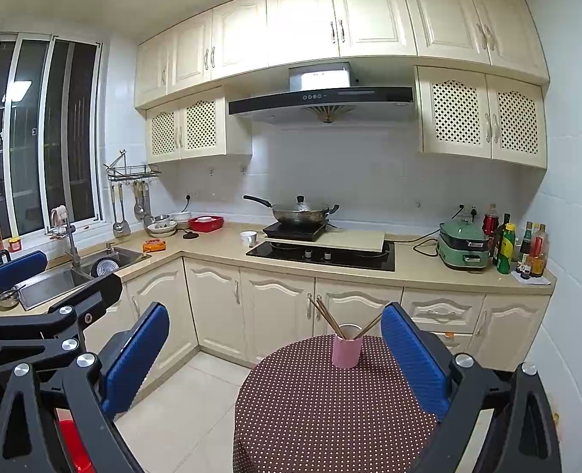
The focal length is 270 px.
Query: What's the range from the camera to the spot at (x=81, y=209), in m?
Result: 1.37 meters
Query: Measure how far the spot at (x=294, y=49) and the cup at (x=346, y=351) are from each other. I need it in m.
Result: 1.30 meters
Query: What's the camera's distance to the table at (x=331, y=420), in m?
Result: 0.51 meters
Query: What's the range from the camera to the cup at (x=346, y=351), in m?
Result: 0.67 meters
